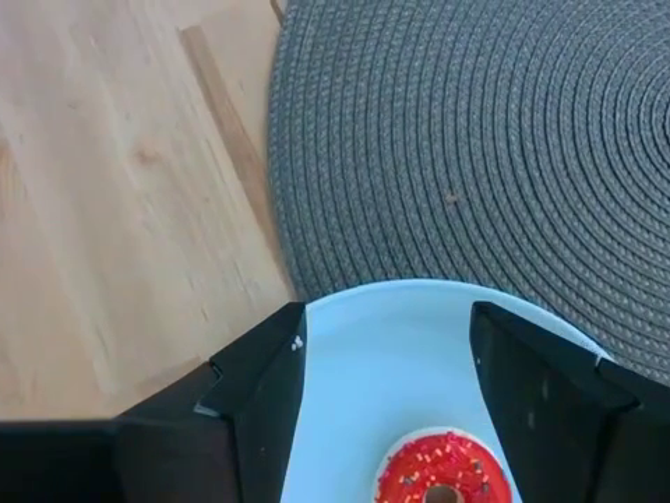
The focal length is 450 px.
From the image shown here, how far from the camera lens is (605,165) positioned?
0.184 m

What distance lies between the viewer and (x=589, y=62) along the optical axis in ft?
0.617

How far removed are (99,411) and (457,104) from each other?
0.641 ft

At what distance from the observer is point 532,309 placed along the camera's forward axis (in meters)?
0.168

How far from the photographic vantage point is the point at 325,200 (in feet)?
0.625

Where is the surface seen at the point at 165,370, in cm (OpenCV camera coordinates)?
(-6.9, 4.9, 18.9)

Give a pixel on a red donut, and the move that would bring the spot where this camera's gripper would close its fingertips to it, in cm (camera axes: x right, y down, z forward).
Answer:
(441, 472), offset (2.3, 5.9, 5.0)

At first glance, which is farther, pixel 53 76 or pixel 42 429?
pixel 53 76

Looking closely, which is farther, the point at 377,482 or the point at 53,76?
the point at 53,76

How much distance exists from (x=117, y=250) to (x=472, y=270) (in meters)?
0.148

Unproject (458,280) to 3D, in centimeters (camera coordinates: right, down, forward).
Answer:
(5.0, 1.2, 18.4)

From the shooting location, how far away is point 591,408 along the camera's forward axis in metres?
0.061

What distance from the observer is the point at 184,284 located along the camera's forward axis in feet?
0.630

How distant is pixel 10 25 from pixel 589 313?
280mm

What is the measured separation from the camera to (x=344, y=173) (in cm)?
19.1

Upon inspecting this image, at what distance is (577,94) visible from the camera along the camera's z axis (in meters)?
0.187

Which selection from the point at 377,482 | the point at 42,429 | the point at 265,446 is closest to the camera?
the point at 42,429

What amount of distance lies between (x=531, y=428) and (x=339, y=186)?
13.1 centimetres
